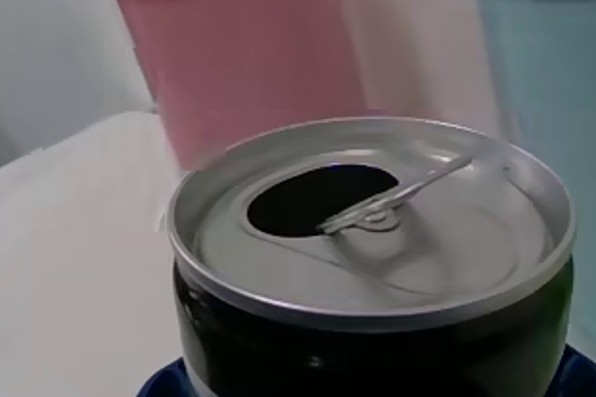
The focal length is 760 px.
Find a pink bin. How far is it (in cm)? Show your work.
Pixel: (217, 46)
Edges: (144, 75), (341, 11)
Size in the image = √((341 − 144)² + (75 − 11)²) = 207 px
Actual size ≈ 14.2 cm
Depth = focal length × actual size / size in the image = 760 × 14.2 / 207 = 52.1 cm
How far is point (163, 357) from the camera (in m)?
0.49
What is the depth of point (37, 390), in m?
0.48
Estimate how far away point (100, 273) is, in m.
0.61
